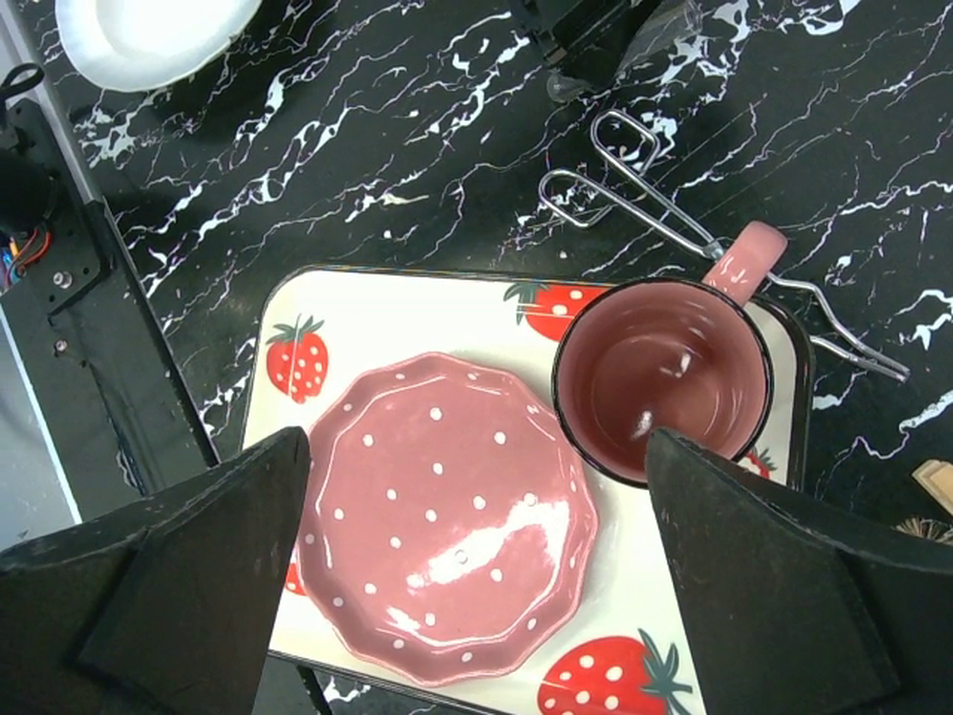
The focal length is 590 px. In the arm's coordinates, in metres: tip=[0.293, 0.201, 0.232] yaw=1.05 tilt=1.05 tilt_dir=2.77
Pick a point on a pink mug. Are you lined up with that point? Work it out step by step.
Pink mug: pixel (663, 350)
Where the gripper would land if lowered vertically: (565, 449)
Gap right in the picture ~ 0.058 m
Gap up in the picture ~ 0.058 m
Picture right, in the arm's axes = (cos(yaw), sin(yaw)) = (cos(1.05), sin(1.05)) = (0.498, 0.867)
Picture up, in the arm's axes = (-sin(yaw), cos(yaw)) = (-0.867, 0.498)
Move = gap right * picture right + gap up * picture up = 0.058 * (0.498, 0.867) + 0.058 * (-0.867, 0.498) = (-0.021, 0.079) m
Target = tip + move = (0.293, 0.201) + (-0.021, 0.079) = (0.272, 0.280) m
Distance to move = sqrt((-0.021)**2 + 0.079**2) = 0.082 m
Lined up (within 0.02 m)? 0.082 >= 0.02, so no
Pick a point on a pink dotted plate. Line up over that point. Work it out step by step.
Pink dotted plate: pixel (451, 522)
Where the gripper would land if lowered vertically: (565, 449)
Gap right in the picture ~ -0.073 m
Gap up in the picture ~ -0.044 m
Picture right, in the arm's axes = (cos(yaw), sin(yaw)) = (cos(1.05), sin(1.05)) = (0.498, 0.867)
Picture up, in the arm's axes = (-sin(yaw), cos(yaw)) = (-0.867, 0.498)
Move = gap right * picture right + gap up * picture up = -0.073 * (0.498, 0.867) + (-0.044) * (-0.867, 0.498) = (0.002, -0.085) m
Target = tip + move = (0.293, 0.201) + (0.002, -0.085) = (0.295, 0.116) m
Distance to move = sqrt(0.002**2 + (-0.085)**2) = 0.085 m
Lined up to begin with (within 0.02 m)? 0.085 >= 0.02, so no
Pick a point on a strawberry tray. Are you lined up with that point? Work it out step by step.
Strawberry tray: pixel (359, 321)
Where the gripper would land if lowered vertically: (565, 449)
Gap right in the picture ~ -0.142 m
Gap up in the picture ~ 0.090 m
Picture right, in the arm's axes = (cos(yaw), sin(yaw)) = (cos(1.05), sin(1.05)) = (0.498, 0.867)
Picture up, in the arm's axes = (-sin(yaw), cos(yaw)) = (-0.867, 0.498)
Move = gap right * picture right + gap up * picture up = -0.142 * (0.498, 0.867) + 0.090 * (-0.867, 0.498) = (-0.149, -0.078) m
Target = tip + move = (0.293, 0.201) + (-0.149, -0.078) = (0.144, 0.123) m
Distance to move = sqrt((-0.149)**2 + (-0.078)**2) = 0.168 m
Lined up (within 0.02 m)? 0.168 >= 0.02, so no
